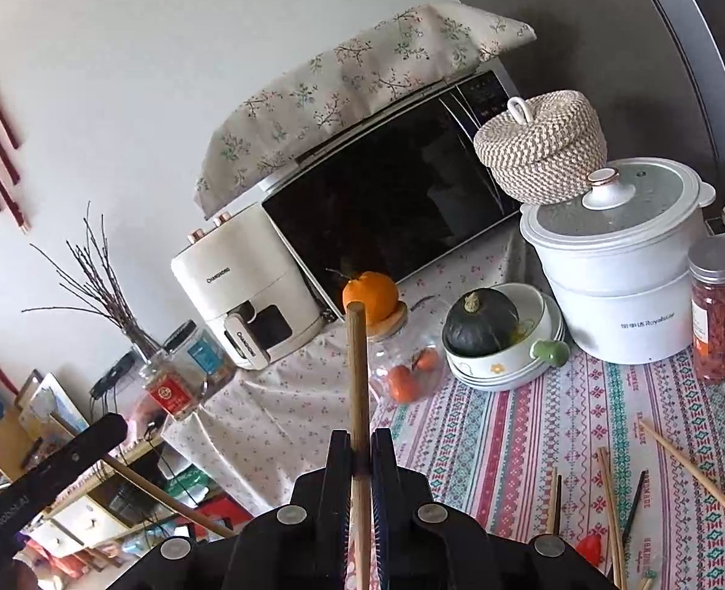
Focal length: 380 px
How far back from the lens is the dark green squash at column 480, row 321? The camera is 0.447 m from the dark green squash at column 480, row 321.
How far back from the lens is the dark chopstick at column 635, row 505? The camera is 0.231 m from the dark chopstick at column 635, row 505.
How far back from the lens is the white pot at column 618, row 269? The camera is 0.294 m from the white pot at column 618, row 269.
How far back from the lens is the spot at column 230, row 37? The camera is 0.723 m from the spot at column 230, row 37.
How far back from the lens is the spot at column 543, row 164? The camera is 0.364 m from the spot at column 543, row 164.
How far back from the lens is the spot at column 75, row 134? The camera is 0.756 m from the spot at column 75, row 134.
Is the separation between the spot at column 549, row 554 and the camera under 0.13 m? Yep.
